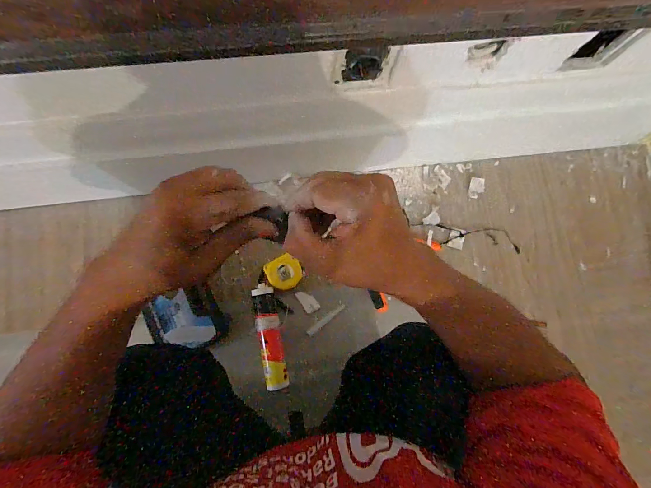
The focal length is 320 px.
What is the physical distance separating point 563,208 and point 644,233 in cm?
19.0

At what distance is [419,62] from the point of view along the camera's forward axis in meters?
0.463

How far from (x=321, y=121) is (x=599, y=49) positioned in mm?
457

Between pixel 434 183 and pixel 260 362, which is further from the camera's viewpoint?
pixel 434 183

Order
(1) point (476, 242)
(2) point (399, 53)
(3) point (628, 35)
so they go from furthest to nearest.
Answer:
1. (1) point (476, 242)
2. (3) point (628, 35)
3. (2) point (399, 53)

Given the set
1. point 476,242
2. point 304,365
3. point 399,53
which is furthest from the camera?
point 476,242

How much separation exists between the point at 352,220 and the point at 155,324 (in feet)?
1.866

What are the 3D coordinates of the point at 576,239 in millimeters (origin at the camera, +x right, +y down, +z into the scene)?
(625, -9, 820)

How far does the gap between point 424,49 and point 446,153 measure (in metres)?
0.394

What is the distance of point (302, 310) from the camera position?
0.716 m

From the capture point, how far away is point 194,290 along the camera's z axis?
655 mm

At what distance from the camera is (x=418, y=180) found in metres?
0.794

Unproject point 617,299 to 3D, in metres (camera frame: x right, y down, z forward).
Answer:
(0.718, 0.138, 0.804)

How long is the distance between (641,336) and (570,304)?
7.60 inches

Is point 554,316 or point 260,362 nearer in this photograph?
point 260,362

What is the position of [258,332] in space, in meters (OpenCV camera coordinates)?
(-0.145, 0.191, 0.674)

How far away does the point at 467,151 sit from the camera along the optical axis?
79.6cm

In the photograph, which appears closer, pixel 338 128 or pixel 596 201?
pixel 338 128

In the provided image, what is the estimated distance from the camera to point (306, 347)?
0.698 m

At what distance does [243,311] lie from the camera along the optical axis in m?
0.675

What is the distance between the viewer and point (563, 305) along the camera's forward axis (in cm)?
80.3

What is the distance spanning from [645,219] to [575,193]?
16.0 cm

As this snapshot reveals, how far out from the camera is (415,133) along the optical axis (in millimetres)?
664
